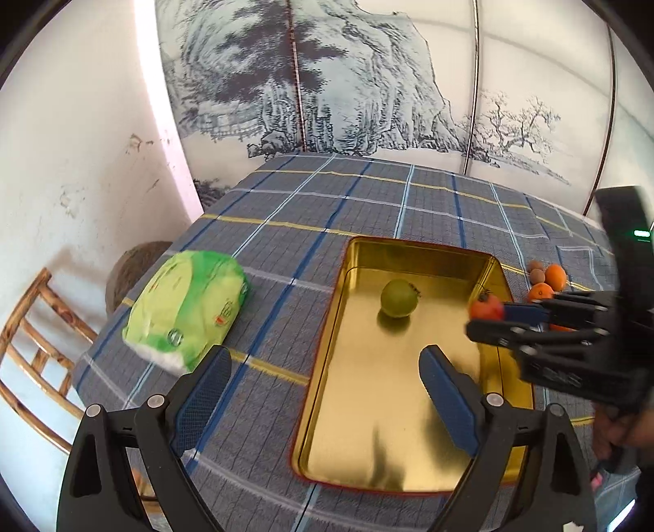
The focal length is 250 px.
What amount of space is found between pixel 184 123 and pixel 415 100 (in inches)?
30.39

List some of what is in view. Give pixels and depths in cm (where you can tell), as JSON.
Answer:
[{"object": "green tomato", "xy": [399, 298], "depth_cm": 23.8}, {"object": "red tomato", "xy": [487, 307], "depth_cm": 16.5}, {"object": "painted screen", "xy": [368, 82], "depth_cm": 51.8}, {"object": "green soft packet", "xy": [188, 305], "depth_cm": 21.0}, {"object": "bamboo chair", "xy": [50, 352]}]

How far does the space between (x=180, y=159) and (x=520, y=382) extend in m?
1.128

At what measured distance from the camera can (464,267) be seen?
26.8 cm

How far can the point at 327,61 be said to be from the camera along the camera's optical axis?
0.491m

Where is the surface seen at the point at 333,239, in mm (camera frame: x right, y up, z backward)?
(11, 55, -356)

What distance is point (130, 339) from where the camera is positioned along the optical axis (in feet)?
0.609

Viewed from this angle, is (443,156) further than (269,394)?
Yes

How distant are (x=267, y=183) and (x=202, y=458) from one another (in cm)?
50.9

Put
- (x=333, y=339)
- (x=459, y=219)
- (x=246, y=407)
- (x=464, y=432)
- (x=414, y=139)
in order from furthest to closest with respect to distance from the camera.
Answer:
(x=414, y=139) > (x=459, y=219) > (x=333, y=339) > (x=246, y=407) > (x=464, y=432)

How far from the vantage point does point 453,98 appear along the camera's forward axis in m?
0.488

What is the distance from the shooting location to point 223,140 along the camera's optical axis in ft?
2.359

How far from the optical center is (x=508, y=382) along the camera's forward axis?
171 mm

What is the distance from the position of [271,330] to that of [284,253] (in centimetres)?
12.4

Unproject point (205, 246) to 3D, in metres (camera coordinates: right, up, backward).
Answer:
(-0.191, 0.051, -0.367)

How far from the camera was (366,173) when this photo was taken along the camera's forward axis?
52.5 centimetres

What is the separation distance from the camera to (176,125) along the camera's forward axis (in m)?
0.686

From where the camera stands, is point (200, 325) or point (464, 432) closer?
point (464, 432)
